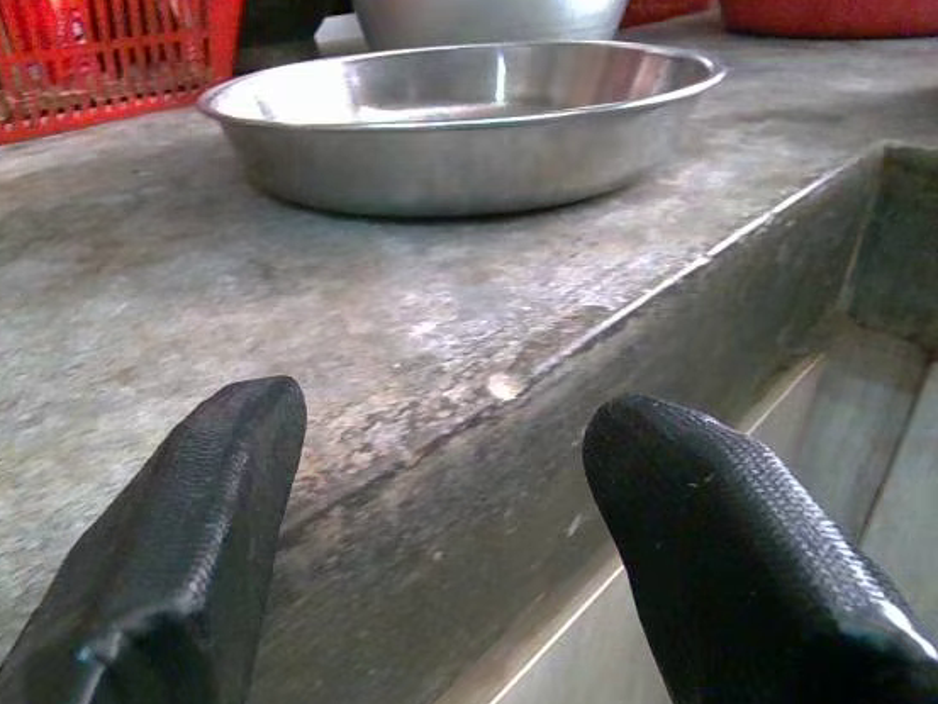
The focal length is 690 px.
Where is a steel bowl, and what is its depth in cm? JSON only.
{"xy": [528, 126], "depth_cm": 18.9}
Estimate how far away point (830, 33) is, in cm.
50.5
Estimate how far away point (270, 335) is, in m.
0.157
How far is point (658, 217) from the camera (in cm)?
20.4
